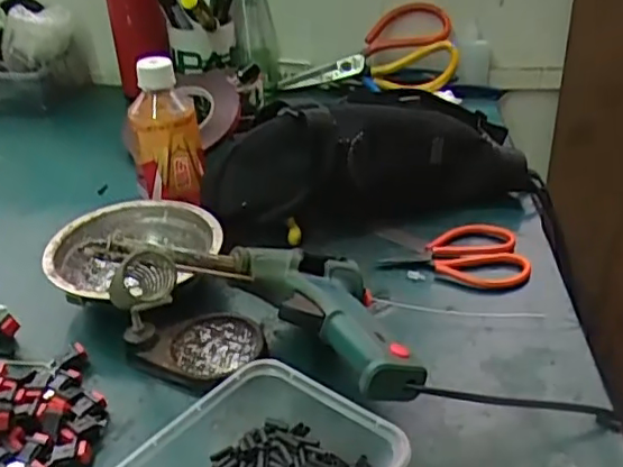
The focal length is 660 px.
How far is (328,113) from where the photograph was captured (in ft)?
1.714

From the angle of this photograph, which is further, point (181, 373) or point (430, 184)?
point (430, 184)

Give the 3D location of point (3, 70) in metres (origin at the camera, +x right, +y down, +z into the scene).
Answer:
(-0.364, -0.193, 0.797)

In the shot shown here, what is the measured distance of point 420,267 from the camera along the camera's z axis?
1.679 ft

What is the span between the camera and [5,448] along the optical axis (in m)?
0.378

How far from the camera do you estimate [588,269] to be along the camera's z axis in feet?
2.774

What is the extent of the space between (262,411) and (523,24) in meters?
0.457

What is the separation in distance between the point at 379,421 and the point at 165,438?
113 mm

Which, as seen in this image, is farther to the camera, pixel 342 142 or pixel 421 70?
pixel 421 70

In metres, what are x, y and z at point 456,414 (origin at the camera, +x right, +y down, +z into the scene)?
(0.087, 0.109, 0.396)

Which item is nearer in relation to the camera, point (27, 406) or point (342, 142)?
point (27, 406)

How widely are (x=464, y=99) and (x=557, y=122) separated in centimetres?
15.2

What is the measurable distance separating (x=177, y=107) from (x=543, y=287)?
33.7 centimetres

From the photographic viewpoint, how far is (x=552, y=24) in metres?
0.679

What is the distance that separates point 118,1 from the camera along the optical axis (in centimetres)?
76.5

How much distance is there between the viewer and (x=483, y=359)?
1.423 ft

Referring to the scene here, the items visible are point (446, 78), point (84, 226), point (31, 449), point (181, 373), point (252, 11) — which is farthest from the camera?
point (252, 11)

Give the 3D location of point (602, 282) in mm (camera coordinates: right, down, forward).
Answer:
(375, 63, 848)

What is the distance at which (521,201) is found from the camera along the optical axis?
1.889ft

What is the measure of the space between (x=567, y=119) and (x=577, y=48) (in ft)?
0.341

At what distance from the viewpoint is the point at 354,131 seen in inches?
21.36

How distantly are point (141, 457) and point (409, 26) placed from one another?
1.557ft

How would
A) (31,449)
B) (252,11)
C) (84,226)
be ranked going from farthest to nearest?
(252,11), (84,226), (31,449)
